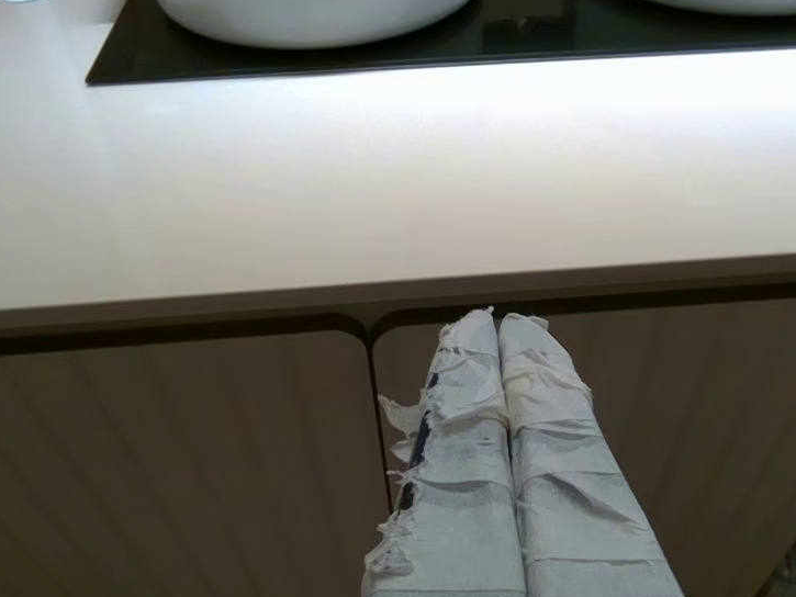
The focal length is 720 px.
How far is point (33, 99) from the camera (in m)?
0.581
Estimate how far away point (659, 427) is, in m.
0.553
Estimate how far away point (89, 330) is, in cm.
44.5
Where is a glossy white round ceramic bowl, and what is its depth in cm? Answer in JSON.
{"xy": [262, 13], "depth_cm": 58.7}
